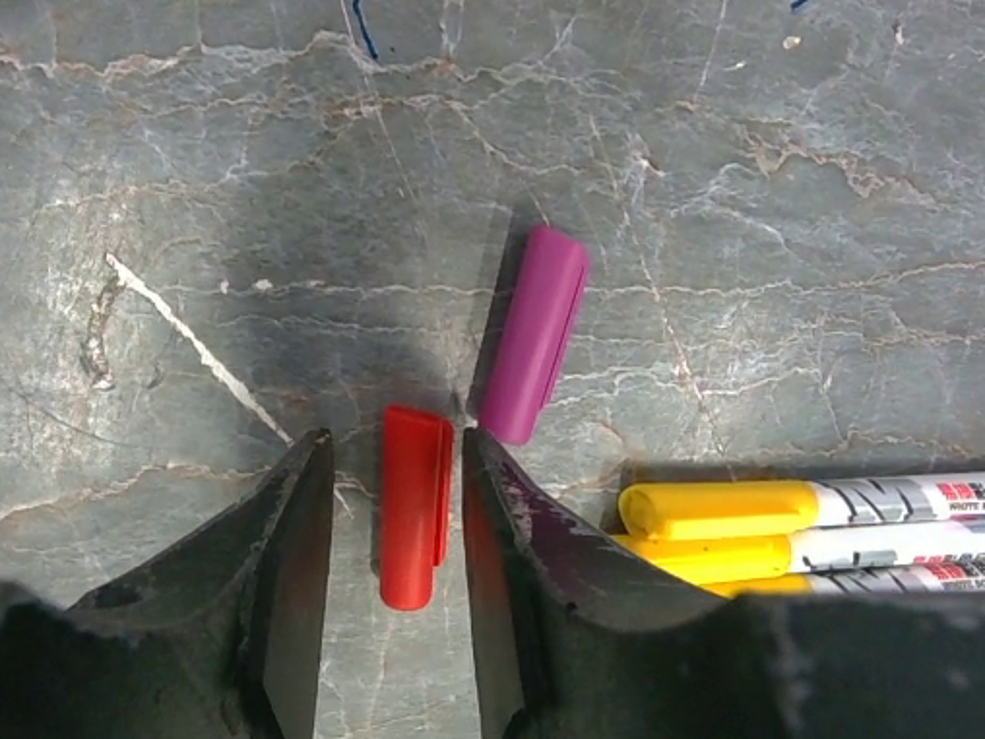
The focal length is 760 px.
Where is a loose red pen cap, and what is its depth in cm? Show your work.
Pixel: (415, 505)
Opposite edges: (380, 506), (448, 508)
Apparent size = sqrt((448 - 380)**2 + (508 - 506)**2) = 68 px
Physical size ~ 1.4 cm
Depth = focal length * physical size / apparent size = 760 * 1.4 / 68 = 15.6 cm
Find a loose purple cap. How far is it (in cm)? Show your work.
Pixel: (530, 332)
Opposite edges: (502, 327), (565, 345)
Apparent size = sqrt((565 - 502)**2 + (345 - 327)**2) = 66 px
Physical size ~ 1.3 cm
Depth = focal length * physical size / apparent size = 760 * 1.3 / 66 = 15.0 cm
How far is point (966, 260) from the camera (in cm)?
16.7
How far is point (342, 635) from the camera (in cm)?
16.2
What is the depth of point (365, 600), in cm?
16.1
